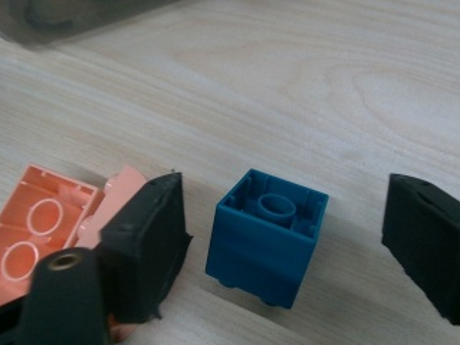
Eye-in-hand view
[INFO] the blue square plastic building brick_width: 0.024 m
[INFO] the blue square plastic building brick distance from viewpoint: 0.081 m
